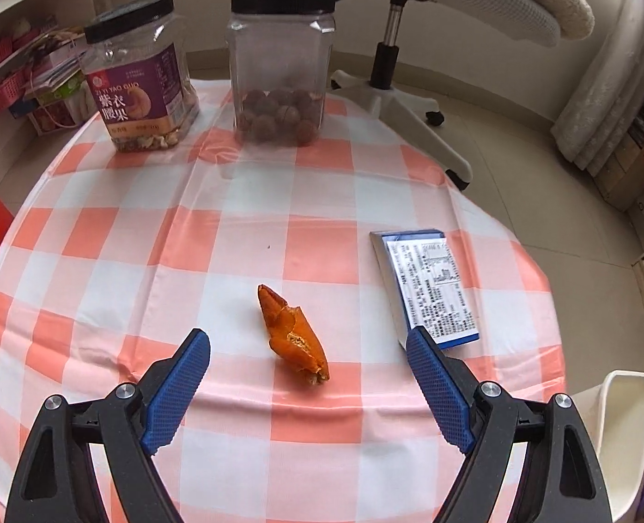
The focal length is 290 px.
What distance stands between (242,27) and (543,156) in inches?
49.62

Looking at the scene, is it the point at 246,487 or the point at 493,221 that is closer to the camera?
the point at 246,487

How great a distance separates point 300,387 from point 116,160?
306 millimetres

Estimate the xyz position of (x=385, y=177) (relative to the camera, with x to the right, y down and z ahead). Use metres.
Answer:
(0.061, -0.081, 0.262)

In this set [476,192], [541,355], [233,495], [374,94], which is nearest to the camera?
[233,495]

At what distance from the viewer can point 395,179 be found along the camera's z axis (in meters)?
0.26

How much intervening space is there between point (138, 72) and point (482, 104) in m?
1.30

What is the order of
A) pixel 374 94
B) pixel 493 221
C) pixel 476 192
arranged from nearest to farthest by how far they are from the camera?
1. pixel 493 221
2. pixel 374 94
3. pixel 476 192

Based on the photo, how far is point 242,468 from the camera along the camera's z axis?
13.5 centimetres

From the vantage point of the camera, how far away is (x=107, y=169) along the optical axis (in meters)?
0.24

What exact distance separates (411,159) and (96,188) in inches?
13.42

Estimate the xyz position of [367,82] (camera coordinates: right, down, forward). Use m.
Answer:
(0.113, -0.429, 0.581)

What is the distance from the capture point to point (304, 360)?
153 millimetres

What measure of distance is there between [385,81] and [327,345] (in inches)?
24.22

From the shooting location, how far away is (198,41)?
0.80 metres

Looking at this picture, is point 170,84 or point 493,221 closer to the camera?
point 170,84

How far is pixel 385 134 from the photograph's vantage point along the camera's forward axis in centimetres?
30.5

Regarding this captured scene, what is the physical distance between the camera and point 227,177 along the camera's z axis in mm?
241

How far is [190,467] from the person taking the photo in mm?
129

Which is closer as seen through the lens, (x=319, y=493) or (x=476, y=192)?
(x=319, y=493)

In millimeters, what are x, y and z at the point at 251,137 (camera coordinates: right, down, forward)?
(-72, -128, 268)

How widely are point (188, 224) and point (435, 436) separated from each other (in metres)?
0.24

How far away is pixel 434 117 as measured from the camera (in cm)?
78.8
